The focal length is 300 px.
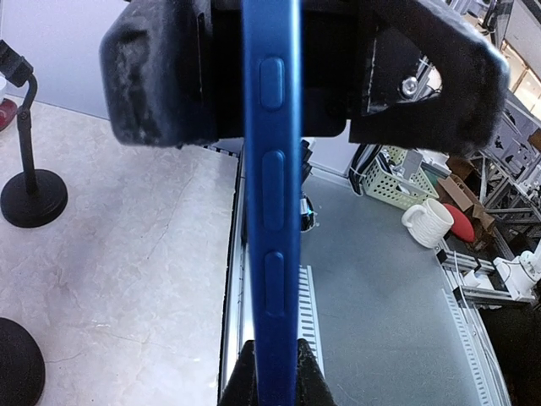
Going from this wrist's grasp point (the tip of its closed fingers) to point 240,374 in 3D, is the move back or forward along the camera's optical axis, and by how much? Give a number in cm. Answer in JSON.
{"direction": "back", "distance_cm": 2.4}

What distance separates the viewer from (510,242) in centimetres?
267.6

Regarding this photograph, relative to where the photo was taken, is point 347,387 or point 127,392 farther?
point 347,387

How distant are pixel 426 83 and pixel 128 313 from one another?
71.0 cm

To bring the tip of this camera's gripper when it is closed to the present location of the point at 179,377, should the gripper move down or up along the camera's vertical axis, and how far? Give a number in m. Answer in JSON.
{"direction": "down", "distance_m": 0.138}

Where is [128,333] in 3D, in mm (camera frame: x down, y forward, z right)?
(146, 288, -161)

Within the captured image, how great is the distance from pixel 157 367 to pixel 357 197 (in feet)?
1.899

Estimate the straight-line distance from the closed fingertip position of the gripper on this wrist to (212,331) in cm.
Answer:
27.2

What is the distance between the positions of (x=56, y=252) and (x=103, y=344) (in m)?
0.140

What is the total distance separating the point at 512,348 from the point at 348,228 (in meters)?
0.571

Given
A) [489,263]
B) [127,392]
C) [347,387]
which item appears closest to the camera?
[127,392]

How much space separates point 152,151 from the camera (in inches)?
21.35

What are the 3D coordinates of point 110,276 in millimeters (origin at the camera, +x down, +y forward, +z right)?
(91, 330, -202)

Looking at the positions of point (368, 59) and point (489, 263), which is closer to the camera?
point (368, 59)

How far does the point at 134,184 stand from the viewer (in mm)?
460

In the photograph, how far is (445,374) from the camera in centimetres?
39.6

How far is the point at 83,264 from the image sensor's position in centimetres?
32.2

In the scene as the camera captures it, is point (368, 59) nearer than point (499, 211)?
Yes

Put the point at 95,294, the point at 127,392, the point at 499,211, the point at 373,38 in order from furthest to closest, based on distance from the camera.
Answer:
1. the point at 499,211
2. the point at 95,294
3. the point at 127,392
4. the point at 373,38

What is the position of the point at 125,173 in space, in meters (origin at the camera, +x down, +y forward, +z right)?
(-0.051, 0.469, -0.250)

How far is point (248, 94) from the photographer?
48mm

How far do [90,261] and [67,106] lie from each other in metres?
0.508

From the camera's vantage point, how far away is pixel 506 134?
3.168m

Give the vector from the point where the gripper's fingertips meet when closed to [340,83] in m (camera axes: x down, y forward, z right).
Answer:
(-0.096, 0.010, 0.025)

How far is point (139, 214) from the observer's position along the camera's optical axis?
1.377ft

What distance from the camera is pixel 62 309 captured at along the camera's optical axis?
0.269m

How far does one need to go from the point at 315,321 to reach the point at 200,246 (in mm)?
199
